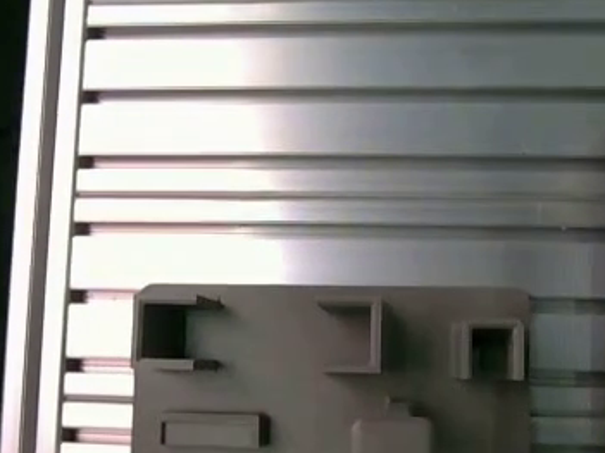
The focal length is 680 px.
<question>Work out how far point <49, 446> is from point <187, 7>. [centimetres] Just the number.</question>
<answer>26.9</answer>
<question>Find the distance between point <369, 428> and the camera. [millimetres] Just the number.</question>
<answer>224</answer>
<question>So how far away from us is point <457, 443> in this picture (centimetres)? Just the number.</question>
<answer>34.8</answer>
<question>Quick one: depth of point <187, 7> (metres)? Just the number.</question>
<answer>0.429</answer>
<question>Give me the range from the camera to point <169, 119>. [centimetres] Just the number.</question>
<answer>41.8</answer>
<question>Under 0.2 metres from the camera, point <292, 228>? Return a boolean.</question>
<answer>False</answer>
